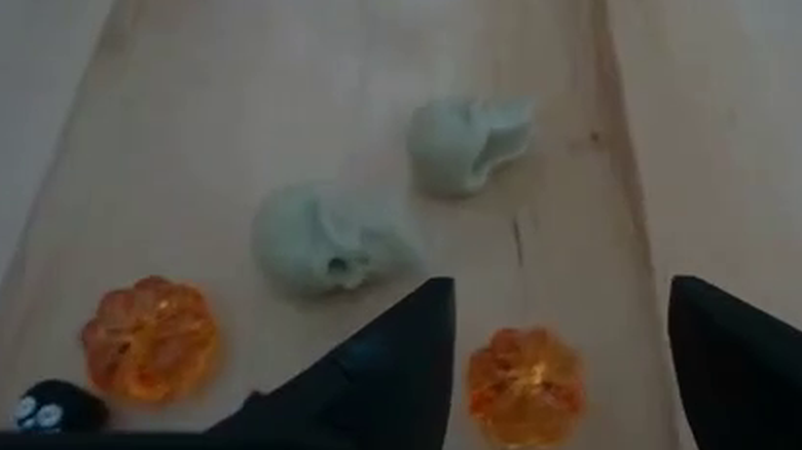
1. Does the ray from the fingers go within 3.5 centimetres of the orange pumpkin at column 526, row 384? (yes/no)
yes
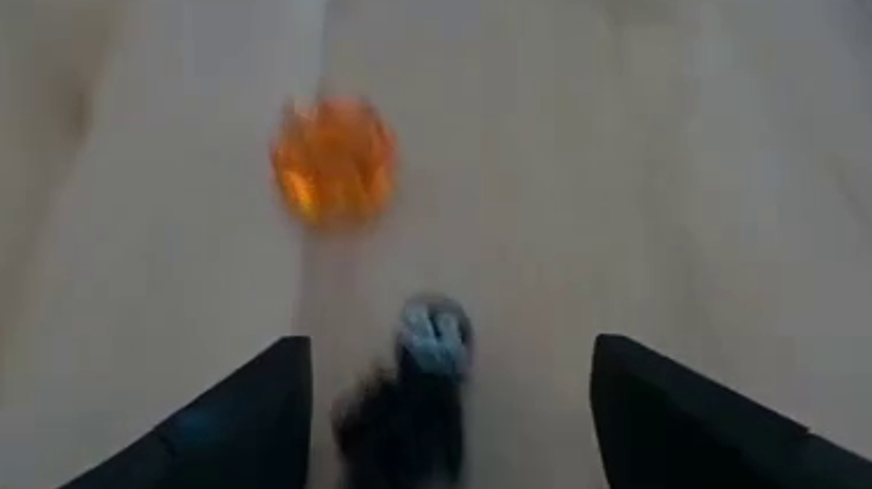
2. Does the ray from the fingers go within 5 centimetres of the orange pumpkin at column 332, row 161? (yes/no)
yes
